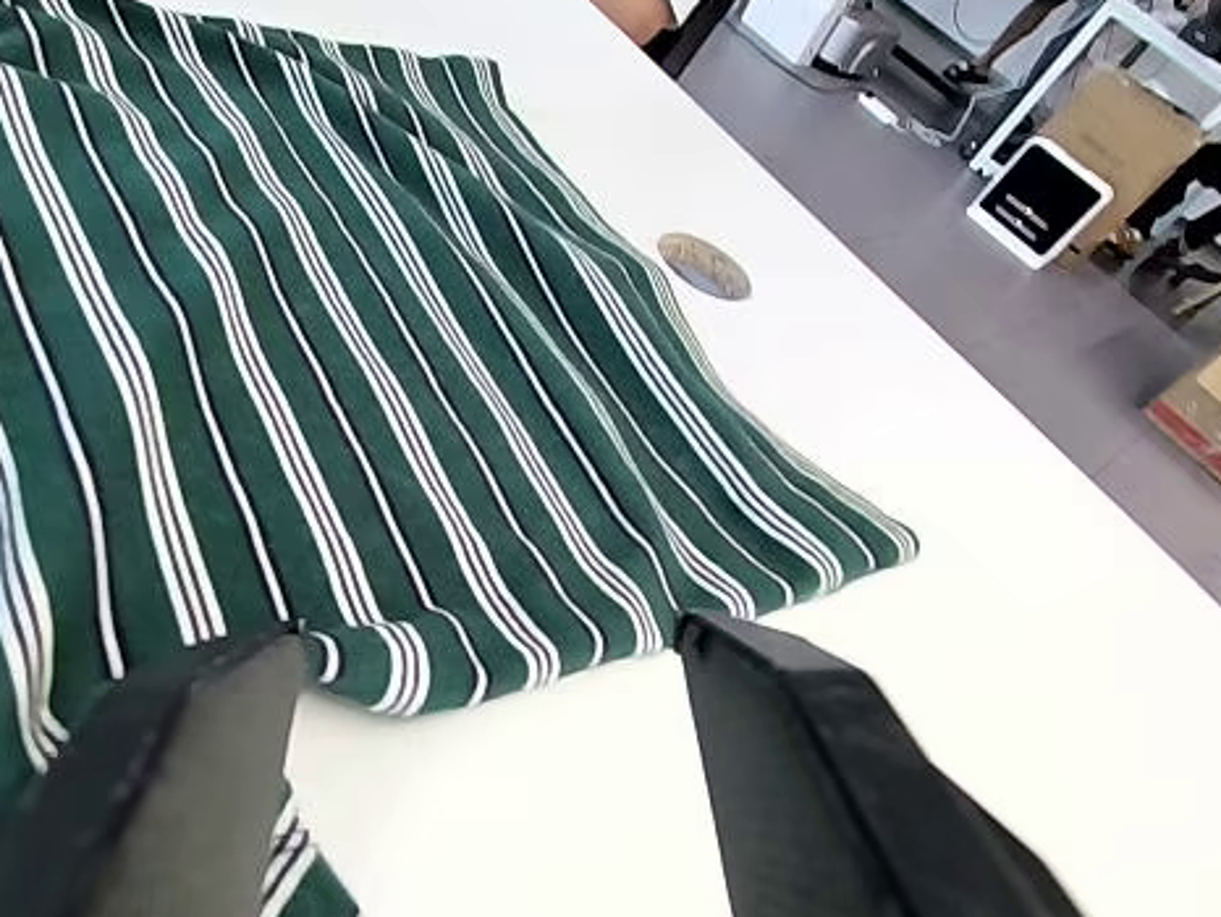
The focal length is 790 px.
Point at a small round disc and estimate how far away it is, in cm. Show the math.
Location: (703, 265)
Edges: (662, 238), (749, 296)
Span in pixels = √((749 − 662)² + (296 − 238)²) = 105 px
Physical span ≈ 5.2 cm
Depth = focal length × physical span ÷ span in pixels = 790 × 5.2 ÷ 105 = 39.1 cm
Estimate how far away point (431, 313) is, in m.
0.28
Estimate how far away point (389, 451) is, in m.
0.23
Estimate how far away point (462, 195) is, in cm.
32.9
